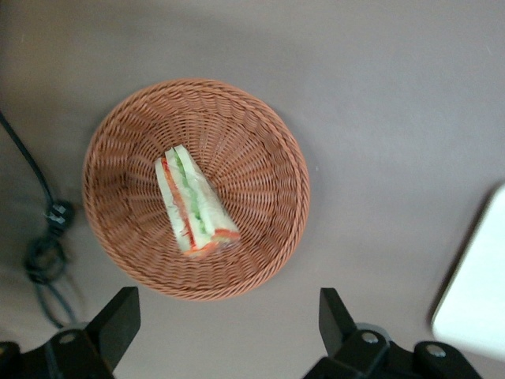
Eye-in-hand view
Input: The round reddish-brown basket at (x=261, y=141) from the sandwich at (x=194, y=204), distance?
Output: 0.129m
